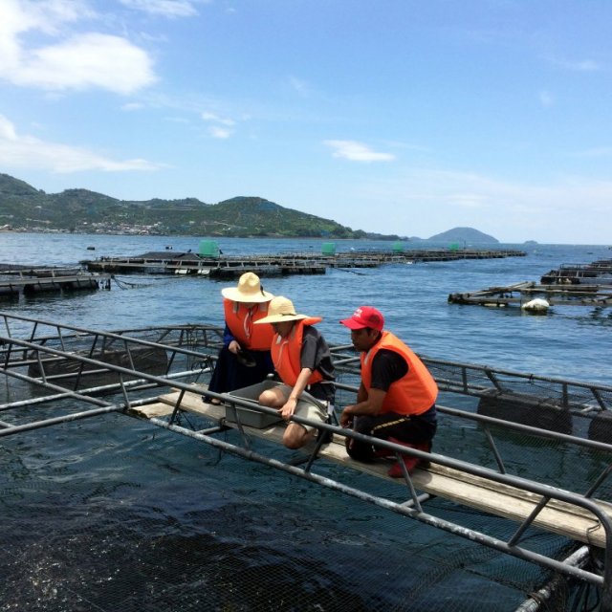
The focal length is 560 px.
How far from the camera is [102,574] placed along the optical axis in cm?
602

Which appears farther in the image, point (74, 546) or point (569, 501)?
point (74, 546)

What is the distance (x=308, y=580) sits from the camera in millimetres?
6141

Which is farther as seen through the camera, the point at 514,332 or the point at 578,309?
the point at 578,309

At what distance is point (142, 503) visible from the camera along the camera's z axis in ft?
25.4

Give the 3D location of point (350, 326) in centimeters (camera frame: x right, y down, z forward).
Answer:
(46, 21, 579)

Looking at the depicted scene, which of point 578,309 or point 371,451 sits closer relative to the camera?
point 371,451

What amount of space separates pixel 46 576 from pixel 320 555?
3.04 m

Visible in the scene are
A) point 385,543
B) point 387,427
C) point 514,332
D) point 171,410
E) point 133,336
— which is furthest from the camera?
point 514,332

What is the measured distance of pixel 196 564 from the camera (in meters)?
6.30

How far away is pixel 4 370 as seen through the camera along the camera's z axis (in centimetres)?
1133

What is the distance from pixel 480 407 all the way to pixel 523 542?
13.6ft

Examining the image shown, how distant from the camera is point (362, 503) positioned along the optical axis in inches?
326

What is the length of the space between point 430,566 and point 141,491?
423 cm

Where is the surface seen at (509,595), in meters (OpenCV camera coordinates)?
(2.21, 3.15, 6.05)

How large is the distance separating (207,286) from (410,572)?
53884 mm

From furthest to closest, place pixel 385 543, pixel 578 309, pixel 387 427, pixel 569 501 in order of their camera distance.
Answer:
1. pixel 578 309
2. pixel 385 543
3. pixel 387 427
4. pixel 569 501

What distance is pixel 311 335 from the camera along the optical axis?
6848mm

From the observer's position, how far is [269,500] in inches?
321

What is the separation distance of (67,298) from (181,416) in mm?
37876

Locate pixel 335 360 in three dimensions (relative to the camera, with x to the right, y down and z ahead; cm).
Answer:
(63, 117, 1202)

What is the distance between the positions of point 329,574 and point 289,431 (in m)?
1.64

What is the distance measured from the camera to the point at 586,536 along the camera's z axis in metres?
4.88
